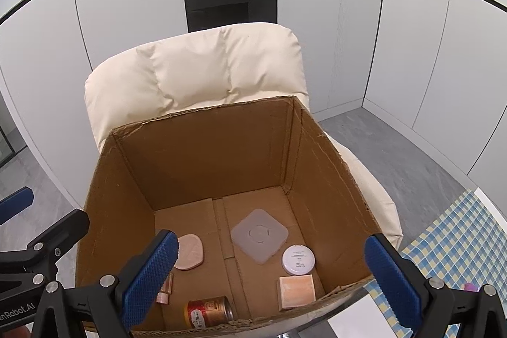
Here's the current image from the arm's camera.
the grey square lid real width	3 in
deeper of the white round compact and the peach square box located at [297, 291]	the white round compact
camera proximity the grey square lid vs the cream armchair	the grey square lid
depth of the open cardboard box located at [210, 165]	15 in
